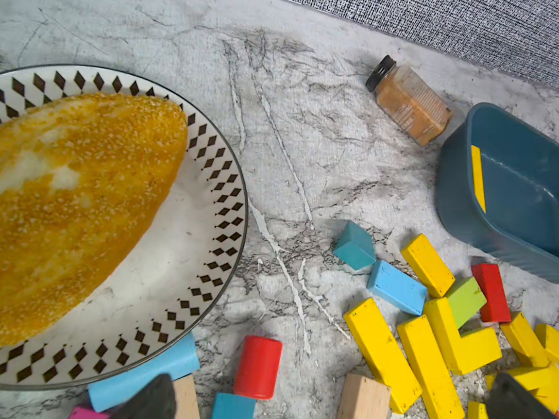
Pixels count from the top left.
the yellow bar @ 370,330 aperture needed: 33 mm
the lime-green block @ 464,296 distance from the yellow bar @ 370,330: 117 mm
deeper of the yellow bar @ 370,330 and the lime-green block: the lime-green block
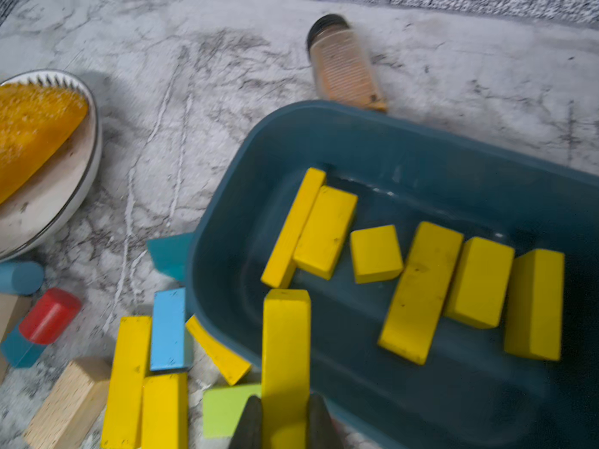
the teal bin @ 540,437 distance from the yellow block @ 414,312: 90 mm
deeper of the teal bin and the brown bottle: the brown bottle
